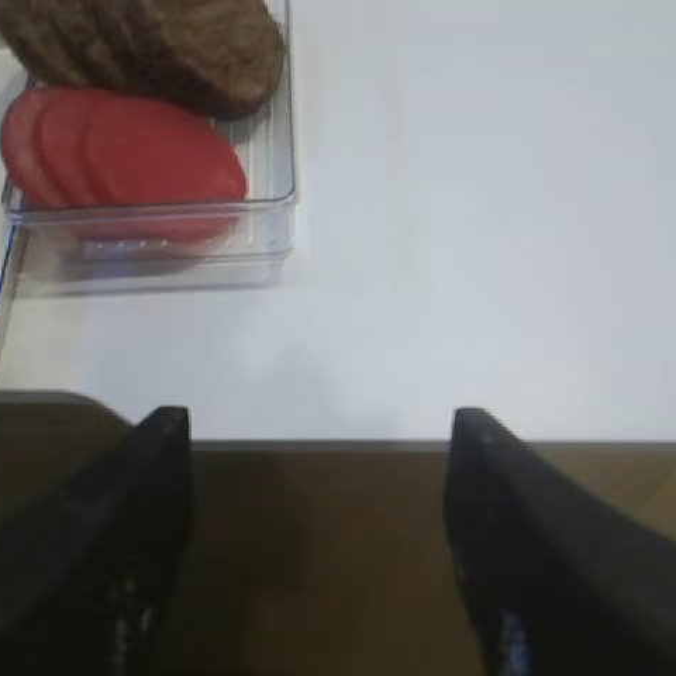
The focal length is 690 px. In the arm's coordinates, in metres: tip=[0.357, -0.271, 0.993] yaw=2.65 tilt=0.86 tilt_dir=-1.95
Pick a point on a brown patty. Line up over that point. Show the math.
Brown patty: pixel (26, 24)
Going straight down, the gripper lands at: (402, 639)
Gap right in the picture: about -0.154 m
Gap up in the picture: about 0.244 m
Picture right, in the arm's axes = (cos(yaw), sin(yaw)) = (cos(2.65), sin(2.65)) = (-0.882, 0.472)
Picture up, in the arm's axes = (-sin(yaw), cos(yaw)) = (-0.472, -0.882)
Move = gap right * picture right + gap up * picture up = -0.154 * (-0.882, 0.472) + 0.244 * (-0.472, -0.882) = (0.021, -0.288) m
New position = tip + move = (0.357, -0.271) + (0.021, -0.288) = (0.378, -0.559) m
Distance to move = sqrt(0.021^2 + (-0.288)^2) = 0.289 m
Lined up already (within 0.02 m)? 0.289 >= 0.02, so no
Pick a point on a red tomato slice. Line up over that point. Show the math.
Red tomato slice: pixel (26, 168)
Going straight down, the gripper lands at: (402, 639)
Gap right in the picture: about -0.149 m
Gap up in the picture: about 0.170 m
Picture right, in the arm's axes = (cos(yaw), sin(yaw)) = (cos(2.65), sin(2.65)) = (-0.882, 0.472)
Picture up, in the arm's axes = (-sin(yaw), cos(yaw)) = (-0.472, -0.882)
Move = gap right * picture right + gap up * picture up = -0.149 * (-0.882, 0.472) + 0.170 * (-0.472, -0.882) = (0.051, -0.220) m
New position = tip + move = (0.357, -0.271) + (0.051, -0.220) = (0.408, -0.491) m
Distance to move = sqrt(0.051^2 + (-0.220)^2) = 0.226 m
Lined up already (within 0.02 m)? 0.226 >= 0.02, so no
